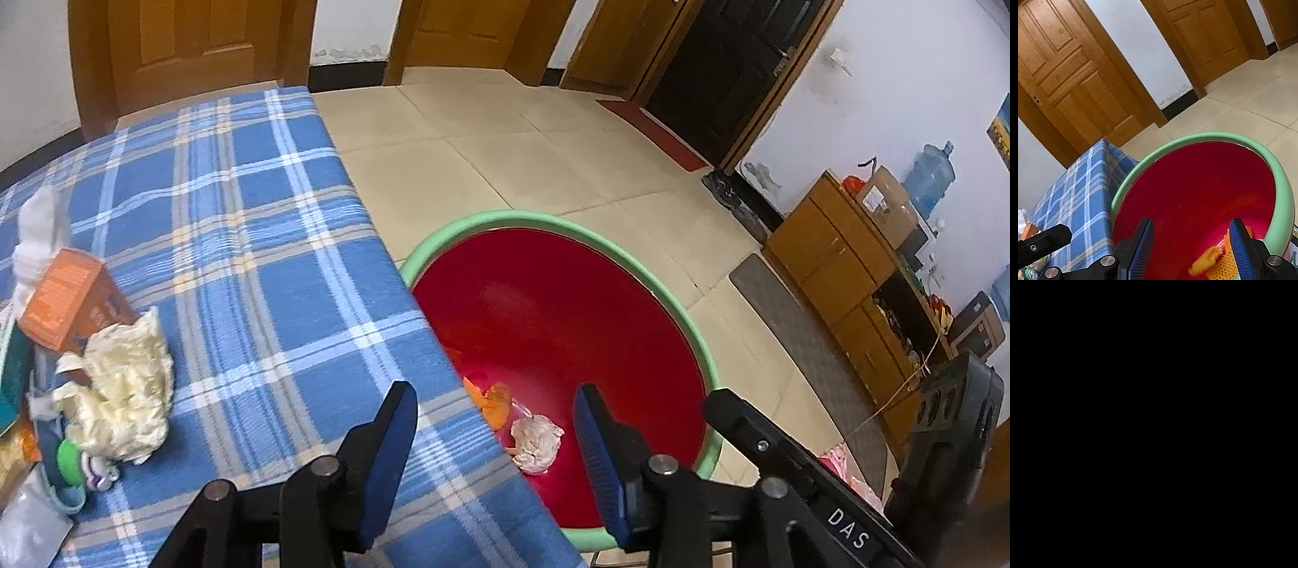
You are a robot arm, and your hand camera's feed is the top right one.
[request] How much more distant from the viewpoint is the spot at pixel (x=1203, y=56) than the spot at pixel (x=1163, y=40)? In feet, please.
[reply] 1.1
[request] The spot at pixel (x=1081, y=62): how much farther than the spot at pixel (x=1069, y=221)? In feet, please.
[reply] 4.3
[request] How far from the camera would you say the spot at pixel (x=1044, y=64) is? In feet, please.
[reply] 4.9
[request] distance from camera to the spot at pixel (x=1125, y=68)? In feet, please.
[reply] 5.0
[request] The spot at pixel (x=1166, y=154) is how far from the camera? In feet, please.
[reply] 1.0
